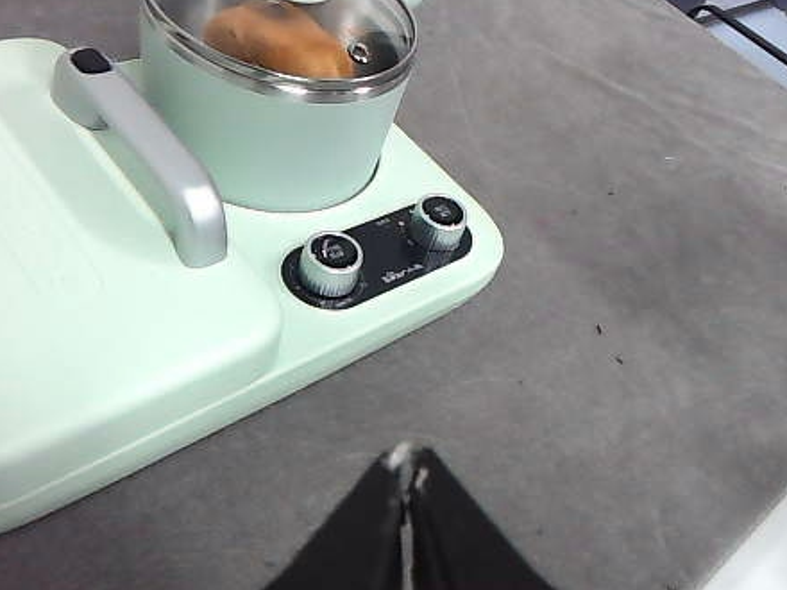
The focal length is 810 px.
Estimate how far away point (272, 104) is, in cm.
41.9
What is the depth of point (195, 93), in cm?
42.7
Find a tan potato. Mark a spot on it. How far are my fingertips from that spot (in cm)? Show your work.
Where the fingertips would meet: at (413, 476), depth: about 12.3 cm
Tan potato: at (272, 34), depth: about 45.4 cm
Forward = object depth - fingertip depth = 45.4 - 12.3 = 33.1 cm
Right of the fingertips: about -7.6 cm
Down from the fingertips: about -16.7 cm
Total distance = sqrt(forward^2 + right^2 + down^2) = sqrt(33.1^2 + (-7.6)^2 + (-16.7)^2) = 37.8 cm
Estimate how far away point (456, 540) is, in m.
0.092
